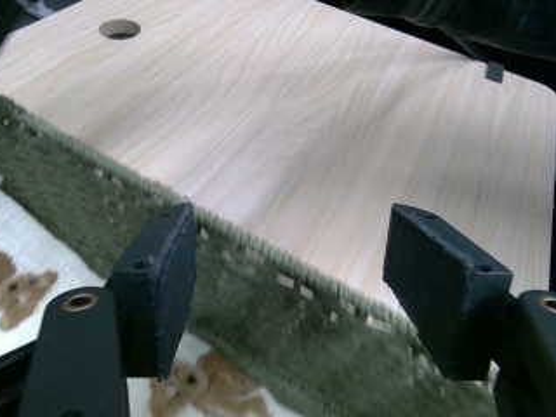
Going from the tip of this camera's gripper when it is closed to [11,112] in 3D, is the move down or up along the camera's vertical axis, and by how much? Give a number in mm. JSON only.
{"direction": "up", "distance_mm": 57}

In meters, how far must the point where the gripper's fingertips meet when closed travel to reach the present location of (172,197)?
0.07

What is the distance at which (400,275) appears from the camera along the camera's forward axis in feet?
0.33

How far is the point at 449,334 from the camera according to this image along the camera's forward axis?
0.08 meters

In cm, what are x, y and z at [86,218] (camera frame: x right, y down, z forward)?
(-11.3, 0.6, 21.6)

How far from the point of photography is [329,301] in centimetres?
15.5

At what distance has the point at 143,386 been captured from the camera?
0.705ft

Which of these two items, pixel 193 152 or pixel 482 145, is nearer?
pixel 193 152

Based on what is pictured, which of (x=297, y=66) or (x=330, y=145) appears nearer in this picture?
(x=330, y=145)

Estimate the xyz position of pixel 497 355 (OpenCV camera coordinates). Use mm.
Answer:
(43, 29, 75)

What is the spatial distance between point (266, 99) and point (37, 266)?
0.27 metres

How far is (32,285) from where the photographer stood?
23.4 centimetres

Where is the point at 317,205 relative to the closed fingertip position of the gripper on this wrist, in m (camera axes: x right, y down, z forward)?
(0.030, -0.010, 0.218)

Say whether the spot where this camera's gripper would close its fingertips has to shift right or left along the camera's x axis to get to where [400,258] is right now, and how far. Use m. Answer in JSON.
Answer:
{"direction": "right", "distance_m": 0.028}

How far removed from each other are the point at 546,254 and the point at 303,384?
0.856 ft

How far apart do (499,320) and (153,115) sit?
35.7 centimetres

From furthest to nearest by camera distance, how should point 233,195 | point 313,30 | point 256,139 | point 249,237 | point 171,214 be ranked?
point 313,30 > point 256,139 > point 233,195 > point 249,237 > point 171,214

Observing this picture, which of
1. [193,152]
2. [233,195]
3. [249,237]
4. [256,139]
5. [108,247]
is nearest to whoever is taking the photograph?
[249,237]

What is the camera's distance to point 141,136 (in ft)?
1.15

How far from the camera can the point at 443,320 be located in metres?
0.08

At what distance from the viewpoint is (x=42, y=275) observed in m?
0.24

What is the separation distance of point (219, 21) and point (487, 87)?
35.7 centimetres

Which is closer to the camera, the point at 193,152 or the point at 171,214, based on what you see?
the point at 171,214

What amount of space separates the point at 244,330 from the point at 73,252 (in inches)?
5.25

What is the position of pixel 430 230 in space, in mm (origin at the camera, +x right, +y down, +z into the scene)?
(35, 5, 88)

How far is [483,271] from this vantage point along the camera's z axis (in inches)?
2.93

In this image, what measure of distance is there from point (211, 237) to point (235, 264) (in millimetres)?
17
